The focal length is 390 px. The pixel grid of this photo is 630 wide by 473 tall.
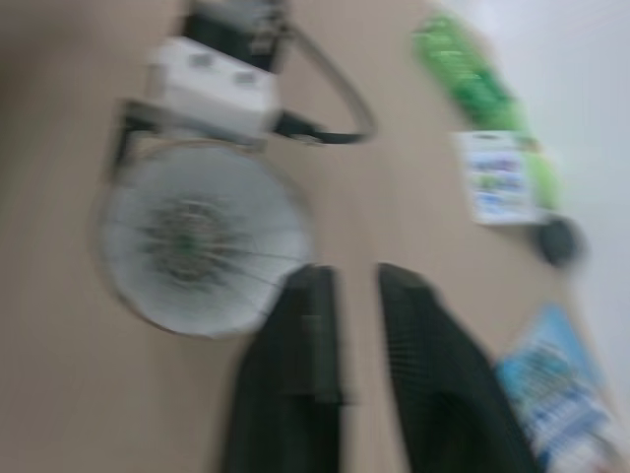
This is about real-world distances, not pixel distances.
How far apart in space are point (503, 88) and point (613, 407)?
0.462 m

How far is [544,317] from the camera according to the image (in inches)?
19.53

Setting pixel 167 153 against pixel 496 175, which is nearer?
pixel 167 153

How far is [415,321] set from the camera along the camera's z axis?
7.1 cm

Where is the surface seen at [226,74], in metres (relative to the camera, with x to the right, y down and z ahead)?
(-0.037, -0.068, 0.162)

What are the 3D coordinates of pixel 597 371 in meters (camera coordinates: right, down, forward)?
(0.377, 0.181, 0.511)

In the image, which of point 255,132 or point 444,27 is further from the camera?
point 444,27

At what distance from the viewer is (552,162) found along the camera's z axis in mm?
620

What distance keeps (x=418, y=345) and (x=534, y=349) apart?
469 mm

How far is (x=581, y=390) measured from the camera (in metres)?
0.453

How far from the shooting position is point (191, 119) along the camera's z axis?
0.516ft

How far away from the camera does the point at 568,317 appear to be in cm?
52.6

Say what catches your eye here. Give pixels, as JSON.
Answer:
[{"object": "white shuttlecock", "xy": [202, 236]}]

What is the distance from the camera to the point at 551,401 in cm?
42.1

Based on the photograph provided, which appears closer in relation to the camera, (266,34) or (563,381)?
(266,34)

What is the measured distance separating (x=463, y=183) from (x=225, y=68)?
1.375 ft

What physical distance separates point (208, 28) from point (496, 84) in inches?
19.87

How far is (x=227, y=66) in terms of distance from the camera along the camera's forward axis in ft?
0.542
